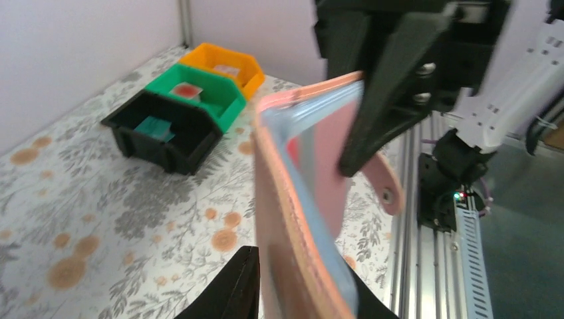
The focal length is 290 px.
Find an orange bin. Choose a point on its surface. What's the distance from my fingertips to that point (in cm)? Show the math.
Where the fingertips would meet: pixel (288, 262), depth ~ 9.5 cm
Orange bin: pixel (210, 58), depth ~ 75.3 cm
Forward = object depth - fingertip depth = 75.3 - 9.5 = 65.8 cm
Right of the fingertips ~ -19.3 cm
Down from the fingertips ~ -29.8 cm
Distance = sqrt(forward**2 + right**2 + down**2) = sqrt(65.8**2 + (-19.3)**2 + (-29.8)**2) = 74.8 cm
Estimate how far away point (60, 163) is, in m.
0.52
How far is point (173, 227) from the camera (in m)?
0.47
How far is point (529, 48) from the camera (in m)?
0.40
